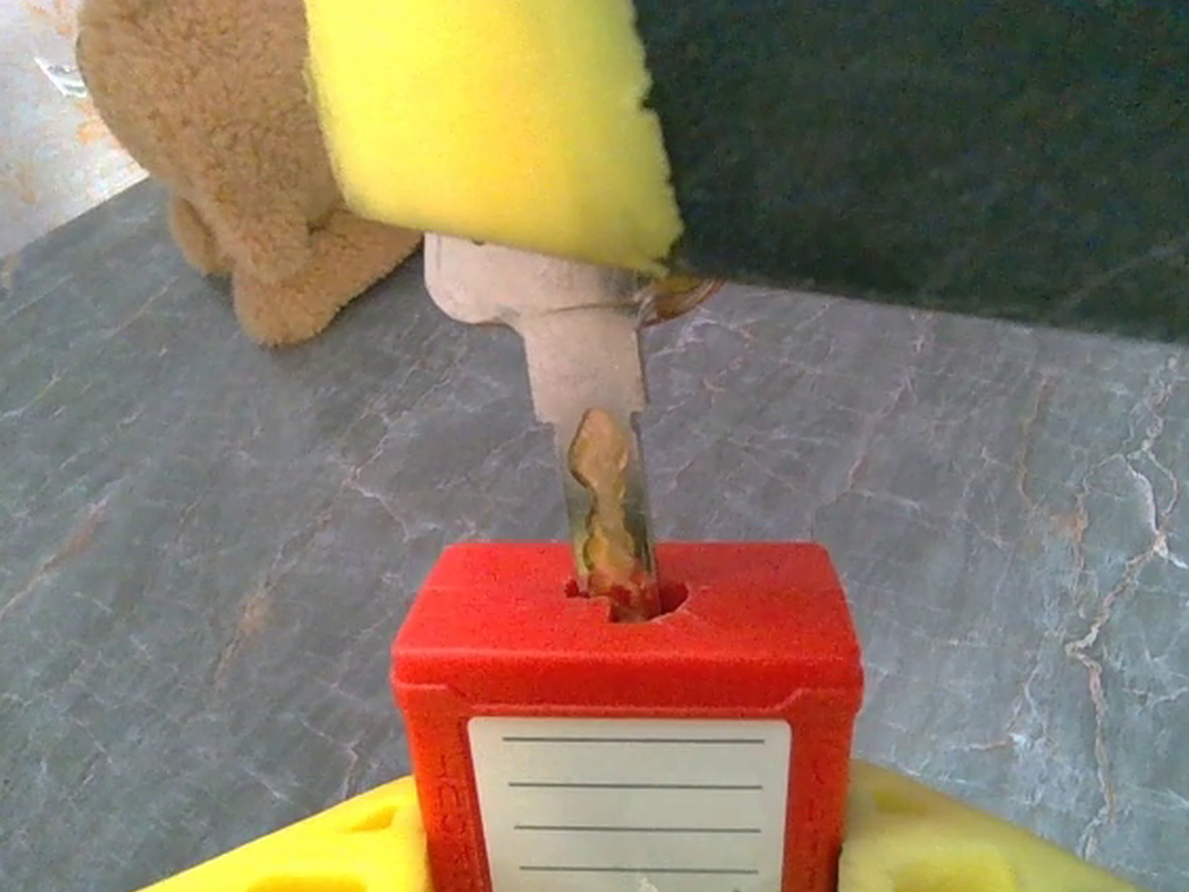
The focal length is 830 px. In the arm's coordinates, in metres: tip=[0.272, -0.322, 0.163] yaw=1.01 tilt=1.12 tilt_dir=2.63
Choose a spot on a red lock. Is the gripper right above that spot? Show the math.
Red lock: at (632, 785)
Going straight down, the gripper lands at: (644, 814)
Gap right in the picture ≈ 0.002 m
Gap up in the picture ≈ -0.005 m (measured parallel to the ground, though from here the point appears above the landing spot)
Picture right, in the arm's axes = (cos(yaw), sin(yaw)) = (cos(1.01), sin(1.01)) = (0.532, 0.847)
Picture up, in the arm's axes = (-sin(yaw), cos(yaw)) = (-0.847, 0.532)
Move = gap right * picture right + gap up * picture up = 0.002 * (0.532, 0.847) + (-0.005) * (-0.847, 0.532) = (0.005, -0.001) m
New position = tip + move = (0.272, -0.322) + (0.005, -0.001) = (0.277, -0.323) m
Length of the move = sqrt(0.005^2 + (-0.001)^2) = 0.005 m
Lined up (within 0.02 m)? 0.005 < 0.02, so yes
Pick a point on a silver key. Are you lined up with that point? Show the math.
Silver key: at (575, 313)
Going straight down, the gripper lands at: (644, 814)
Gap right in the picture ≈ 0.000 m
Gap up in the picture ≈ 0.024 m
Picture right, in the arm's axes = (cos(yaw), sin(yaw)) = (cos(1.01), sin(1.01)) = (0.532, 0.847)
Picture up, in the arm's axes = (-sin(yaw), cos(yaw)) = (-0.847, 0.532)
Move = gap right * picture right + gap up * picture up = 0.000 * (0.532, 0.847) + 0.024 * (-0.847, 0.532) = (-0.020, 0.013) m
New position = tip + move = (0.272, -0.322) + (-0.020, 0.013) = (0.252, -0.309) m
Length of the move = sqrt((-0.020)^2 + 0.013^2) = 0.024 m
Lined up (within 0.02 m)? 0.024 >= 0.02, so no
